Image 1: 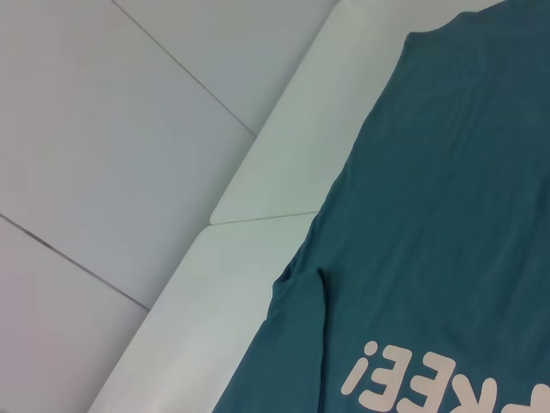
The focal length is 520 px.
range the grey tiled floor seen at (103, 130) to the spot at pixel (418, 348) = 655 mm
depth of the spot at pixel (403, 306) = 449 mm
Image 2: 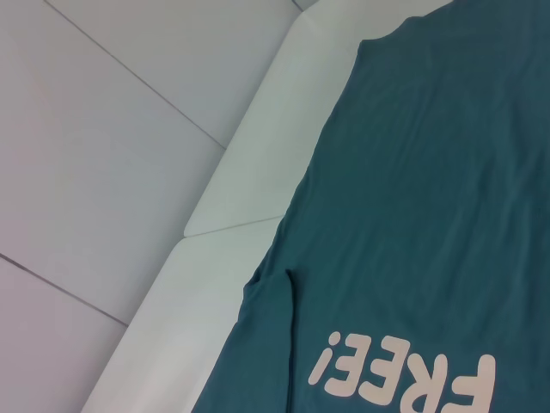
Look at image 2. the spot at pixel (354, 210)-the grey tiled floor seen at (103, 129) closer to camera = The spot at pixel (354, 210)
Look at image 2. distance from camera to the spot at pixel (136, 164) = 953 mm
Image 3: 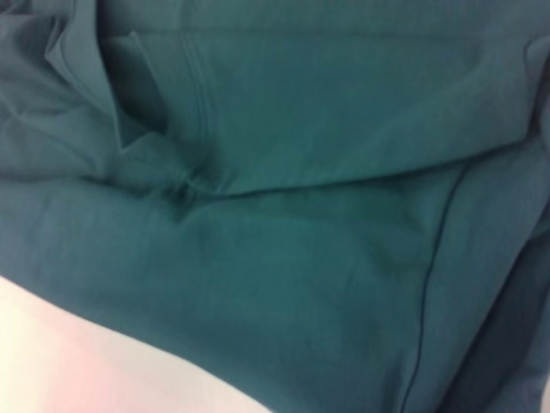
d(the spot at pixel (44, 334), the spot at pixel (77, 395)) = 45 mm
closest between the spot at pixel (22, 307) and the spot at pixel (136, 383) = The spot at pixel (136, 383)
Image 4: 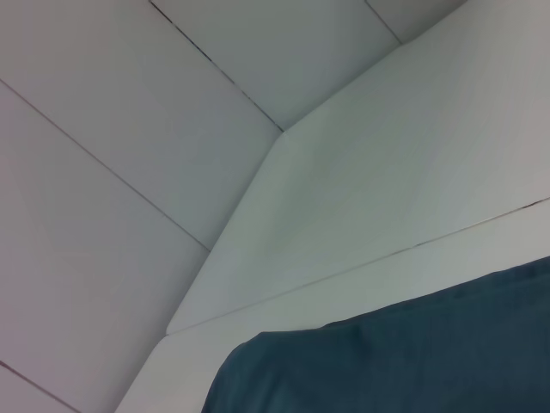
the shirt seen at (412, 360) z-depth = 405 mm
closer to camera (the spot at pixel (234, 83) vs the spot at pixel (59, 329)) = The spot at pixel (59, 329)
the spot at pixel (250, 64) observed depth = 1185 mm
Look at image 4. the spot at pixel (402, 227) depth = 553 mm
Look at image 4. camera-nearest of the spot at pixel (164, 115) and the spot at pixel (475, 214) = The spot at pixel (475, 214)
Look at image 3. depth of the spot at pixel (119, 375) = 286 mm
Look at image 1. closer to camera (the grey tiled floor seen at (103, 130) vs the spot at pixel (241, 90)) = The grey tiled floor seen at (103, 130)
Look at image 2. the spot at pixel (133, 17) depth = 966 mm
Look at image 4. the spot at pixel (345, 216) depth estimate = 683 mm
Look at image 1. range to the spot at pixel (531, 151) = 452 mm
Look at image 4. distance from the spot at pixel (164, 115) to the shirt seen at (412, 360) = 867 mm
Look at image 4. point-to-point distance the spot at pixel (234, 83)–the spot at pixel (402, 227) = 800 mm
